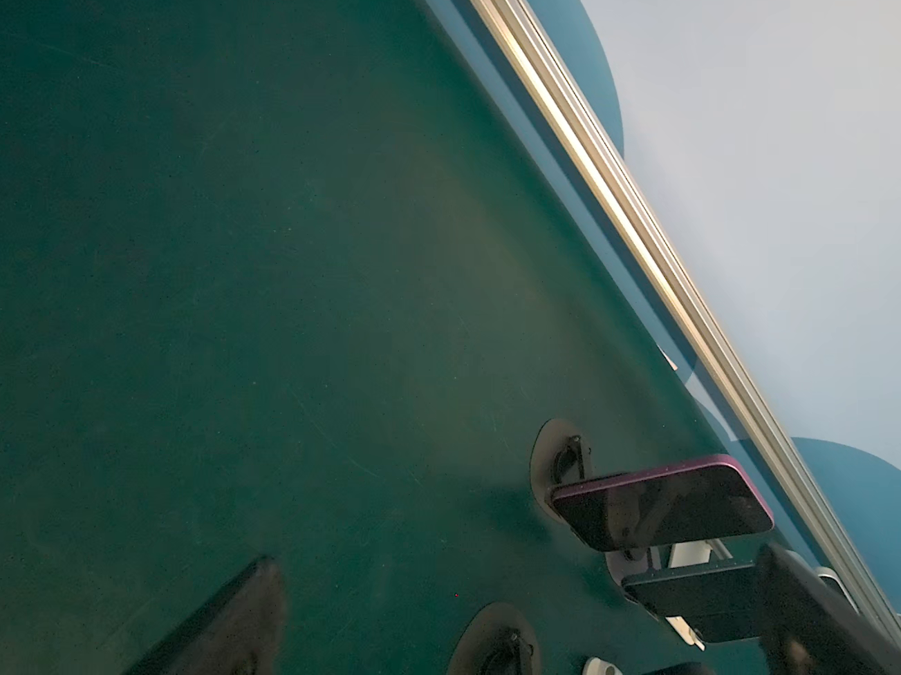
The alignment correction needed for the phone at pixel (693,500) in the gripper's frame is 120 millimeters right and 157 millimeters down.
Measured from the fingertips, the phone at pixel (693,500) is 253 millimeters away.
